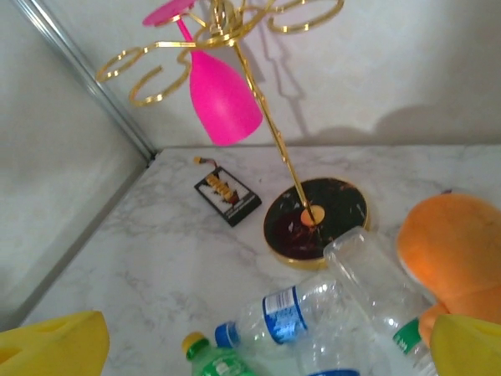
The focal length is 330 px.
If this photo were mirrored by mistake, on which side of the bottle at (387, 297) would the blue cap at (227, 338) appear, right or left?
Right.
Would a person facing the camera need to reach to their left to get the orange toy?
Yes.
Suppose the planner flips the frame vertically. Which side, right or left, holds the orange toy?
Right.
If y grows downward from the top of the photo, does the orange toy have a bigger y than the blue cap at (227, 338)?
No.
